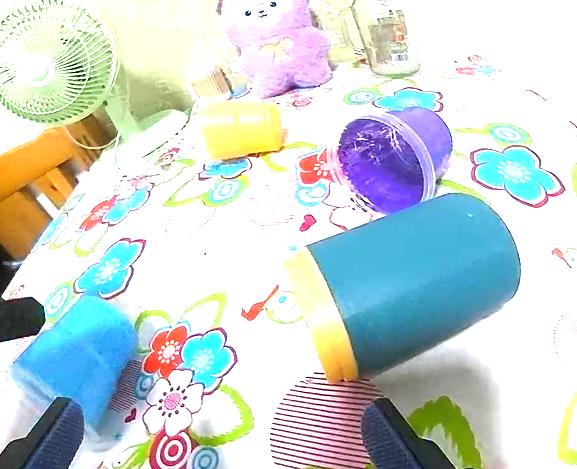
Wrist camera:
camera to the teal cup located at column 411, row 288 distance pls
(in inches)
approximately 5 in

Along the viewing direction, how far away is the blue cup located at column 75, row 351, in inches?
approximately 6 in

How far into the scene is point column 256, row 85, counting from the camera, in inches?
approximately 21 in

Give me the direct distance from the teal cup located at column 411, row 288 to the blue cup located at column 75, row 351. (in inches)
approximately 7 in

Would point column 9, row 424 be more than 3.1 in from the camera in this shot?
yes

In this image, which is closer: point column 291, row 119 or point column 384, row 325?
point column 384, row 325

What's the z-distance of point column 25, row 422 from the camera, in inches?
approximately 8 in

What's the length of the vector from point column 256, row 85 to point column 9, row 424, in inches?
approximately 21 in

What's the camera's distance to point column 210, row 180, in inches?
approximately 15 in

